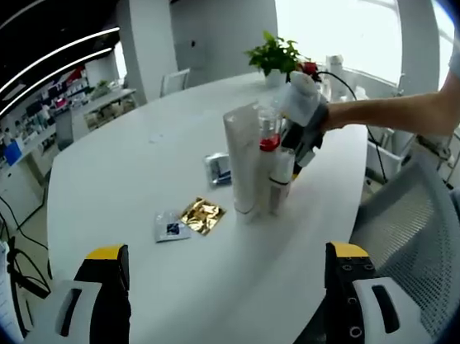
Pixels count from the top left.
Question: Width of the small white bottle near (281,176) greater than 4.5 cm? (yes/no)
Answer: No.

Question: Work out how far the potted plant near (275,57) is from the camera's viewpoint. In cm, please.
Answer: 84.6 cm.

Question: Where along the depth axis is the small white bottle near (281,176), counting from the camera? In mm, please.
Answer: 221 mm.

